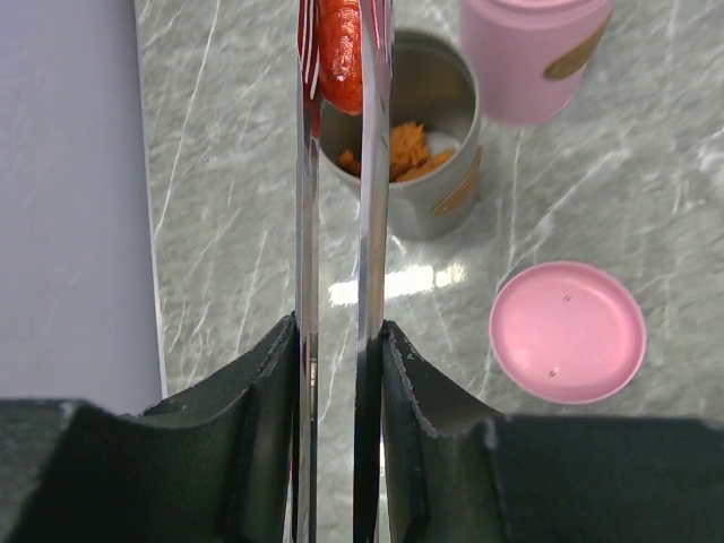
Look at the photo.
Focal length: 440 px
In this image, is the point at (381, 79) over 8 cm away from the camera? Yes.
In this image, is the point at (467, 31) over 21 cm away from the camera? Yes.
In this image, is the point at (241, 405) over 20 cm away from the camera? No.
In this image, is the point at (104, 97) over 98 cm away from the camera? No.
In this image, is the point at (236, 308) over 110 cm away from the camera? No.
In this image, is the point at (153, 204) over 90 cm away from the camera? No.
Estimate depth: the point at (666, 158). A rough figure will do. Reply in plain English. Looks like 37 cm.
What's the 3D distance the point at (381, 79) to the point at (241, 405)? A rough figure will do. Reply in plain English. Around 10 cm, point to point.
